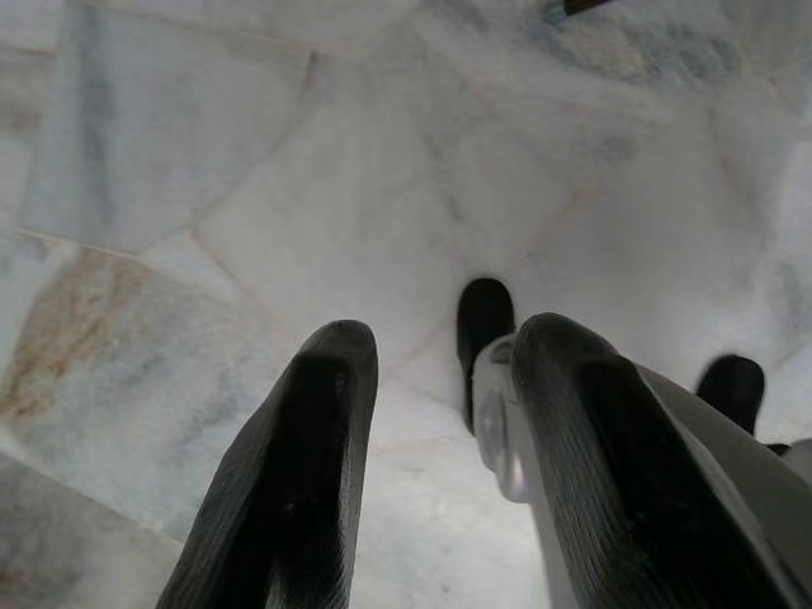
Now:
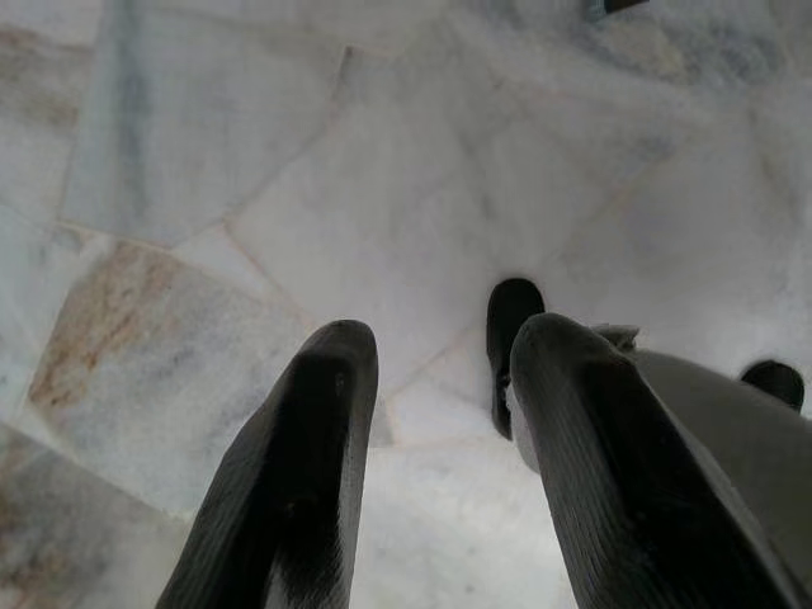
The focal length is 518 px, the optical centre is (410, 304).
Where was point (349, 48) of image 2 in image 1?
[314, 53]
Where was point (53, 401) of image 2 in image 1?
[20, 412]
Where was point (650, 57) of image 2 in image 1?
[611, 58]
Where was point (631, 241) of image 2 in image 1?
[596, 240]
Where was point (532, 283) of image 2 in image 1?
[500, 282]
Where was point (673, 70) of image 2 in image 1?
[633, 71]
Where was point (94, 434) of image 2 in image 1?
[63, 444]
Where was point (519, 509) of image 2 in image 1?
[492, 507]
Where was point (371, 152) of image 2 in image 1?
[337, 155]
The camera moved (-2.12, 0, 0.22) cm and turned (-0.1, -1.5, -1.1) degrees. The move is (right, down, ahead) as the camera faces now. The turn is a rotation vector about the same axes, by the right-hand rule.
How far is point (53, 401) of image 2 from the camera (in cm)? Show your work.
In image 1: (20, 412)
Lens distortion: small
With the camera's turn undone = (20, 412) rotated by (0.1, 1.5, 1.1) degrees = (39, 402)
Parallax in x = 39 - 53 = -14 px
Pixels from centre = 39 - 410 = -371 px
Depth = (focal length * move right - pixels from centre * move ahead) / parallax = (518 * (-2.12) - (-371) * 0.22) / (-14) = (-1098.16 - (-81.62)) / (-14) = -1016.54 / (-14) = 72.6 cm
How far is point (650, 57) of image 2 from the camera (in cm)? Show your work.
In image 1: (611, 58)
Lens distortion: small
With the camera's turn undone = (611, 58) rotated by (0.1, 1.5, 1.1) degrees = (632, 58)
Parallax in x = 632 - 650 = -18 px
Pixels from centre = 632 - 410 = 222 px
Depth = (focal length * move right - pixels from centre * move ahead) / parallax = (518 * (-2.12) - 222 * 0.22) / (-18) = (-1098.16 - 48.84) / (-18) = -1147 / (-18) = 63.7 cm
